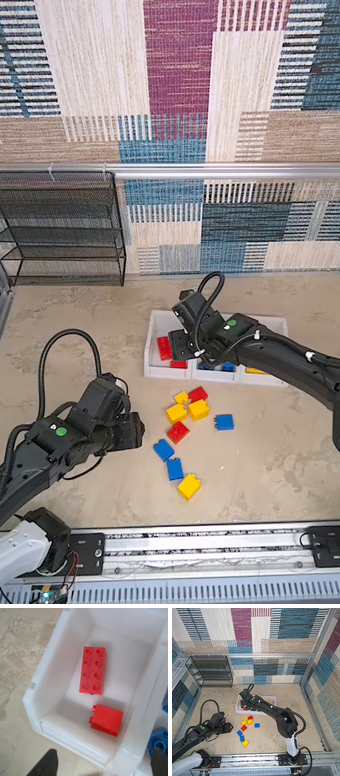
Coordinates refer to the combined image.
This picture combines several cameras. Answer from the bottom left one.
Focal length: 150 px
[INFO] est. length of the long red brick located at (92, 670): 6 centimetres
[INFO] the red container located at (51, 672) distance from viewpoint: 17 centimetres
[INFO] the square red brick located at (106, 719) grip opening: 4 centimetres
[INFO] the long red brick located at (92, 670) width estimate: 3 centimetres
